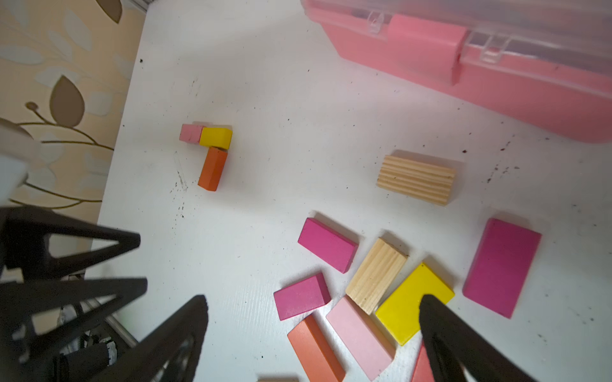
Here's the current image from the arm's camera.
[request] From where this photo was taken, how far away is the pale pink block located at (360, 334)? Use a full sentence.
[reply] Measured from the camera, the pale pink block located at (360, 334) is 19 cm away.
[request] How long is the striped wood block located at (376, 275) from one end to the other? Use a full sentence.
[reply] In real life, the striped wood block located at (376, 275) is about 6 cm long.
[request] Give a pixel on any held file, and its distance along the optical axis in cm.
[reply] I don't see the held file anywhere in the frame.
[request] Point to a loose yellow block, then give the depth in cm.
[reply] (404, 304), 18 cm
